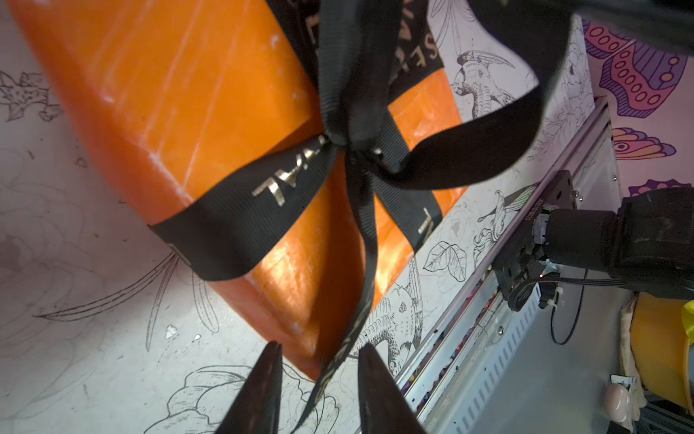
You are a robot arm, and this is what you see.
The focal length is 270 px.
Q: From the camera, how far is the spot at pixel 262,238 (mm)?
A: 81mm
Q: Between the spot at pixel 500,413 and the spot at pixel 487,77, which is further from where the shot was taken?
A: the spot at pixel 500,413
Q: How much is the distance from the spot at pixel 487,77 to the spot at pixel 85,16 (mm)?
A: 333mm
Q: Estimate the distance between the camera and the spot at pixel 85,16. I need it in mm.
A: 57mm
